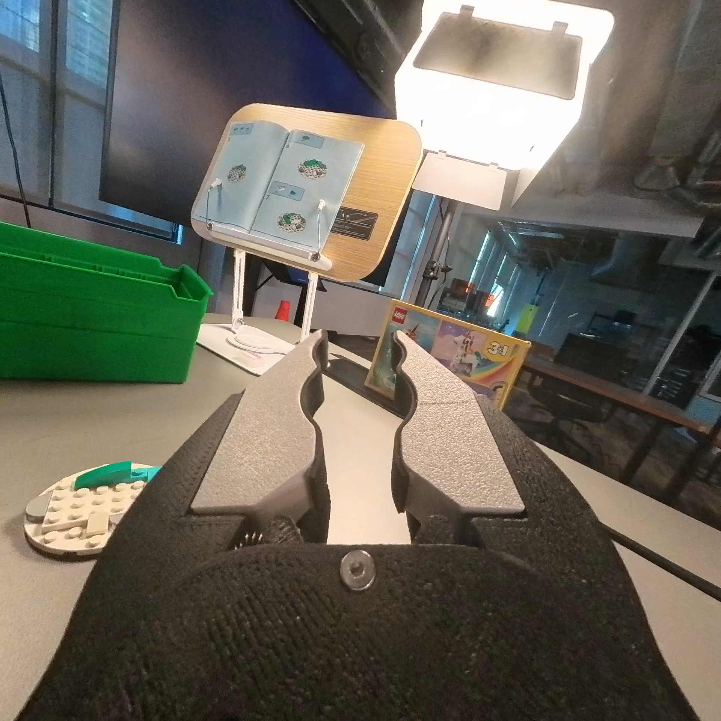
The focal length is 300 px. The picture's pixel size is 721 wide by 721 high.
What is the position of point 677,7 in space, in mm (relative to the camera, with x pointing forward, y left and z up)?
(1924, -2017, 2246)

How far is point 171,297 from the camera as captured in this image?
27.4 centimetres

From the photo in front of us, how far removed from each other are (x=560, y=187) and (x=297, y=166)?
4814mm

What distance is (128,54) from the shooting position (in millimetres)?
951

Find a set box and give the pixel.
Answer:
(448,359)

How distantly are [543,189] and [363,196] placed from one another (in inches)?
203.68

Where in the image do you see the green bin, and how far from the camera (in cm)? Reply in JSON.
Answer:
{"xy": [97, 323], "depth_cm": 25.5}

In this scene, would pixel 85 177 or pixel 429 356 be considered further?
pixel 85 177

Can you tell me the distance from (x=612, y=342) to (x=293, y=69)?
5730 mm

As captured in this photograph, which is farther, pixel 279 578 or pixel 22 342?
pixel 22 342

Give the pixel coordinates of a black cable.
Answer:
[663, 561]

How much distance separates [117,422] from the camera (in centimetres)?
23.4

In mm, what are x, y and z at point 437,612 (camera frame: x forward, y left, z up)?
(45, -12, -38)

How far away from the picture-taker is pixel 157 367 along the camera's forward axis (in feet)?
0.976

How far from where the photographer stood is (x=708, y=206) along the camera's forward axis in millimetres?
3242

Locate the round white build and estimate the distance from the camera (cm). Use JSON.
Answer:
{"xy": [78, 511], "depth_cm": 15.2}

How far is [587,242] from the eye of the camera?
15.677 ft

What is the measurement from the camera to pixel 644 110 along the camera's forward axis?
275.6cm

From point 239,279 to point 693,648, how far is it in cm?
61.8

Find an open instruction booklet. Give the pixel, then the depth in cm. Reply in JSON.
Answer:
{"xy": [281, 187], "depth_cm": 44.8}

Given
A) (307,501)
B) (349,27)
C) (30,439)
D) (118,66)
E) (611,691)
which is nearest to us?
(611,691)

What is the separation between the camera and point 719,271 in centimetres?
409.1
